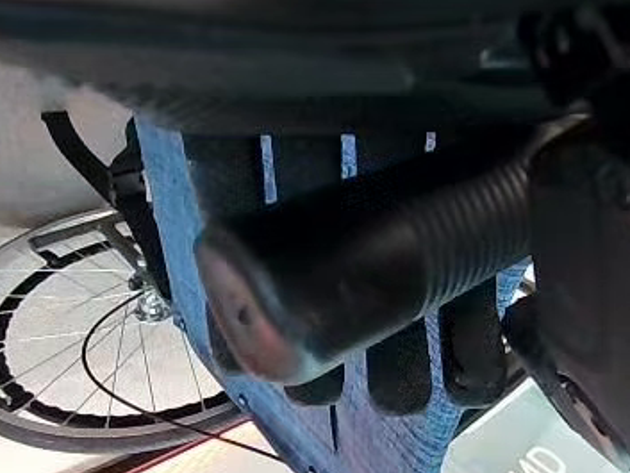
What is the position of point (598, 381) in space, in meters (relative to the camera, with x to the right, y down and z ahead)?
(0.043, 0.021, 0.076)

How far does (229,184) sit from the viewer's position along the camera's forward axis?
116mm

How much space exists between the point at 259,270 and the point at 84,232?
87.3cm

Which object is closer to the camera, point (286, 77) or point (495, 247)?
point (286, 77)

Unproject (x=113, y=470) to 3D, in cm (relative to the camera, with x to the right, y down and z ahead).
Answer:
(-49.0, 56.8, 130.2)

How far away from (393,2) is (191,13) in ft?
0.07

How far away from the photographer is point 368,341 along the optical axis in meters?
0.09

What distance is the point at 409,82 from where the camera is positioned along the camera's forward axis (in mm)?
70

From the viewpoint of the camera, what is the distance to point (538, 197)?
74 mm

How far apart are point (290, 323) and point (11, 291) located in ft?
2.96

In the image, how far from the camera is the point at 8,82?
781 millimetres

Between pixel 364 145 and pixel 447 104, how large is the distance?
0.03 meters

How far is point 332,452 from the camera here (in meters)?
0.28

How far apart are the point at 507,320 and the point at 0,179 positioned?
87.0cm

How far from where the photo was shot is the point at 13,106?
0.79 meters

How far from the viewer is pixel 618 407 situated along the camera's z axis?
74 mm

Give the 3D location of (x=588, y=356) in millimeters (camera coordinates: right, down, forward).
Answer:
(41, 18, 76)

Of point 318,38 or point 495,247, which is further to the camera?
point 495,247

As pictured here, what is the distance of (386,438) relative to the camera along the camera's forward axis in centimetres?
22.3
